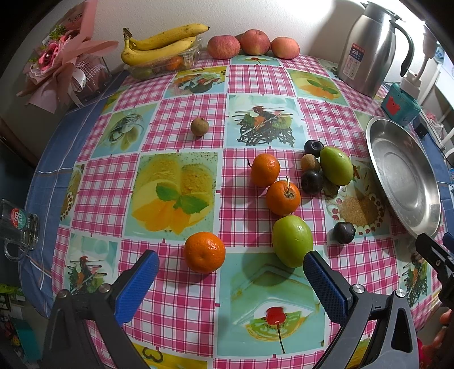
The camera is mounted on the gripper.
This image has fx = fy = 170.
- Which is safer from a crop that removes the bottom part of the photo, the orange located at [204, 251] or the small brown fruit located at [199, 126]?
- The small brown fruit
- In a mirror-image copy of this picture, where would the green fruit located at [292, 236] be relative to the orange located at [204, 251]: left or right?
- Left
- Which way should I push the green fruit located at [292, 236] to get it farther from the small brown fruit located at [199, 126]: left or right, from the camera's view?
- Right
